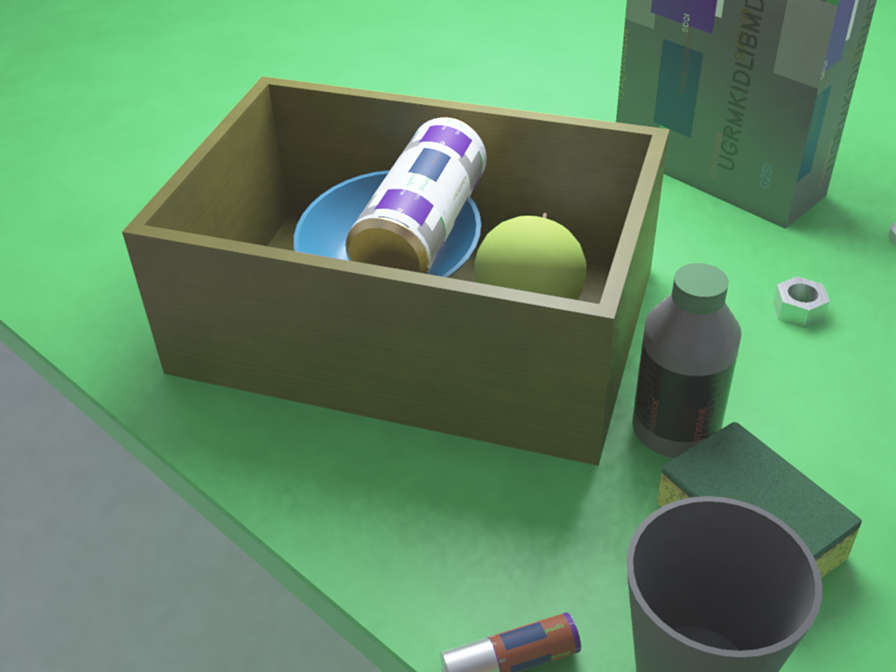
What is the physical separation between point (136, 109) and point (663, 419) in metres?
0.61

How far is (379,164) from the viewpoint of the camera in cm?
77.7

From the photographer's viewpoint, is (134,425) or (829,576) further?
(134,425)

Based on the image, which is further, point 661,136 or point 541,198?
point 541,198

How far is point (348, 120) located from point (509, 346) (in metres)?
0.26

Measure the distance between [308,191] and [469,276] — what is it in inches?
5.88

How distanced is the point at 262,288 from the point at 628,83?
1.267ft

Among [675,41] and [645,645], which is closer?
[645,645]

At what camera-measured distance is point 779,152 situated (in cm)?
77.7

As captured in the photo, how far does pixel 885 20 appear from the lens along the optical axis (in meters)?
1.07

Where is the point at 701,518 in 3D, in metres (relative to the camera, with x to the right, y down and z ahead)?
(0.123, 0.089, 0.504)

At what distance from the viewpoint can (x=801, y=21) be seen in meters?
0.71

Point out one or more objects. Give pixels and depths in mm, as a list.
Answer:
- bottle (686, 362): 586 mm
- can (419, 199): 626 mm

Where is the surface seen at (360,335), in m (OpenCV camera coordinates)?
(-0.053, 0.000, 0.624)

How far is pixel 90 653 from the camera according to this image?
157.7 centimetres

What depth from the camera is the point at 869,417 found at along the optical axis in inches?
25.96

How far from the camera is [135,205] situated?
860 millimetres

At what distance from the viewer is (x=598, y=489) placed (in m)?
0.62
